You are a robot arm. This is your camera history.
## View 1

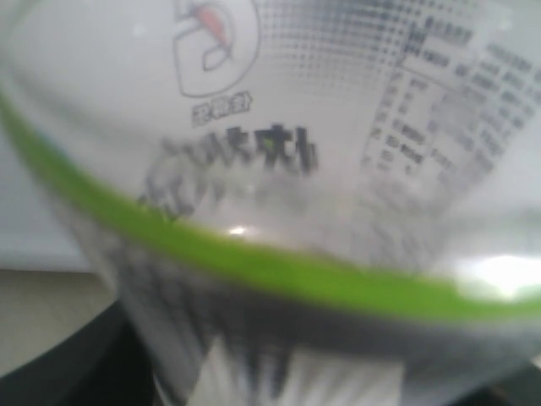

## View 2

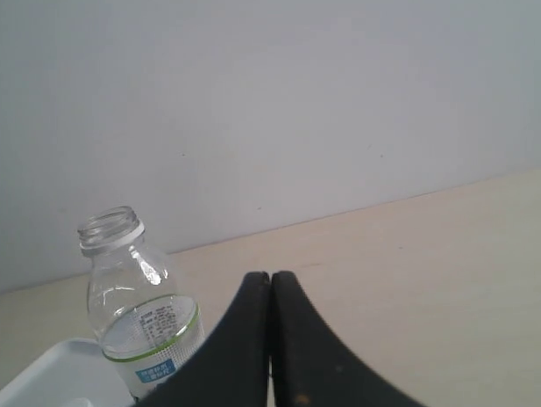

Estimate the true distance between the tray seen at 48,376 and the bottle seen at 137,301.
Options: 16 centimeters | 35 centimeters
35 centimeters
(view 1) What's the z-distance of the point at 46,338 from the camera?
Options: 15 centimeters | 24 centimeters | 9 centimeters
15 centimeters
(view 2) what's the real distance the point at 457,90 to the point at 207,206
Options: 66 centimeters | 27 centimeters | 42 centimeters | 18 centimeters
42 centimeters
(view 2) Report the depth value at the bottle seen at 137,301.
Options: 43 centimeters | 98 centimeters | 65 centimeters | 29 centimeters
29 centimeters
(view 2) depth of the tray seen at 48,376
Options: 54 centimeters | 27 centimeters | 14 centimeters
54 centimeters
